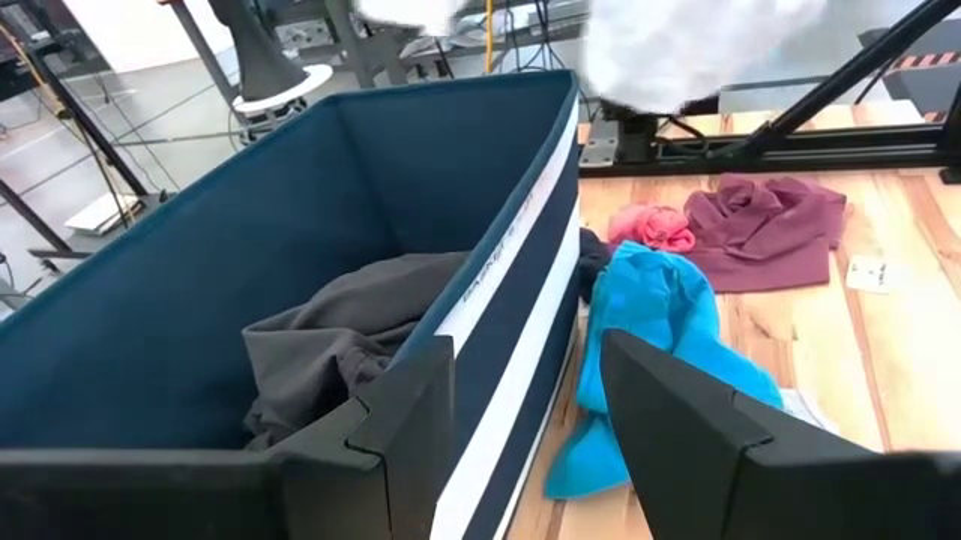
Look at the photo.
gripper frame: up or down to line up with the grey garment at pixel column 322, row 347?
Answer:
down
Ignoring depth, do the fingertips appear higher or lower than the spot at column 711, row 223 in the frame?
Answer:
lower
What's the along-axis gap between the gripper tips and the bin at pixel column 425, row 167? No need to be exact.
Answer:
39 cm
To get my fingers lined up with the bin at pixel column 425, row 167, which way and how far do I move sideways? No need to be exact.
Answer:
left by 7 cm
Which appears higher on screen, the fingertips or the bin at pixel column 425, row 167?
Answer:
the bin at pixel column 425, row 167
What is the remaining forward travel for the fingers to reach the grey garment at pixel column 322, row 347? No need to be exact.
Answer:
16 cm
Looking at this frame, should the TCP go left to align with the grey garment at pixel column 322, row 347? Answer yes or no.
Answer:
yes
